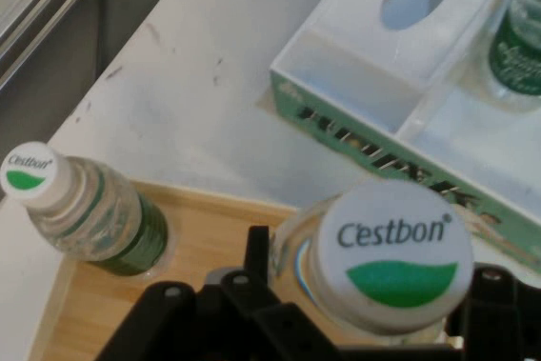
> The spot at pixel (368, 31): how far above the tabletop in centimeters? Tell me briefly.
The spot at pixel (368, 31) is 7.6 cm above the tabletop.
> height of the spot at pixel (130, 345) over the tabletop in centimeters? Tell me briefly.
Relative to the tabletop, the height of the spot at pixel (130, 345) is 33.6 cm.
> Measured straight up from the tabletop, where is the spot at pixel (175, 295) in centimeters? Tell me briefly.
Relative to the tabletop, the height of the spot at pixel (175, 295) is 32.0 cm.
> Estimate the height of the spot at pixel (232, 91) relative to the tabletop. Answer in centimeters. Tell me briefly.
The spot at pixel (232, 91) is 0.0 cm above the tabletop.
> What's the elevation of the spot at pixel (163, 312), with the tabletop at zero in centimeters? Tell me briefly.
The spot at pixel (163, 312) is 32.6 cm above the tabletop.
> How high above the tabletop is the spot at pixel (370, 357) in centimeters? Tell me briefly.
Relative to the tabletop, the height of the spot at pixel (370, 357) is 32.9 cm.
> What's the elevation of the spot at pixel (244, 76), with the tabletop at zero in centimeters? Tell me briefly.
The spot at pixel (244, 76) is 0.0 cm above the tabletop.
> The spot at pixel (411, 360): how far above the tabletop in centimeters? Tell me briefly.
The spot at pixel (411, 360) is 32.7 cm above the tabletop.
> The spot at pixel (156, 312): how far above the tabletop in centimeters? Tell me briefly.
Measured up from the tabletop, the spot at pixel (156, 312) is at 32.6 cm.
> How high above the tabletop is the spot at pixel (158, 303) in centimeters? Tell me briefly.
The spot at pixel (158, 303) is 32.3 cm above the tabletop.
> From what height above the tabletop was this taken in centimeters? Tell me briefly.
The camera is 44.7 cm above the tabletop.
